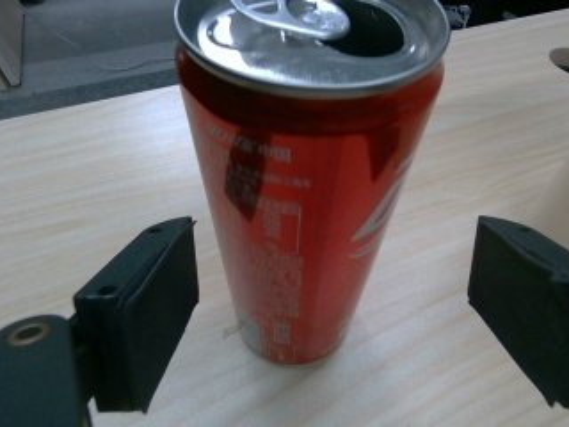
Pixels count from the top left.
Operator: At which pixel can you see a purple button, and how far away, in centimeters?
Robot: can't see any purple button
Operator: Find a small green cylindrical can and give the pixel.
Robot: small green cylindrical can not visible
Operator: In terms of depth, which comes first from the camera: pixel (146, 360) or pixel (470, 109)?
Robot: pixel (146, 360)
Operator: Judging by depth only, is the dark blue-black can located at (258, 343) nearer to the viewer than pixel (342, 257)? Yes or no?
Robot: no dark blue-black can in this image
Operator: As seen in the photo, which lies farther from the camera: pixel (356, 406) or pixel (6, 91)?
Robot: pixel (6, 91)
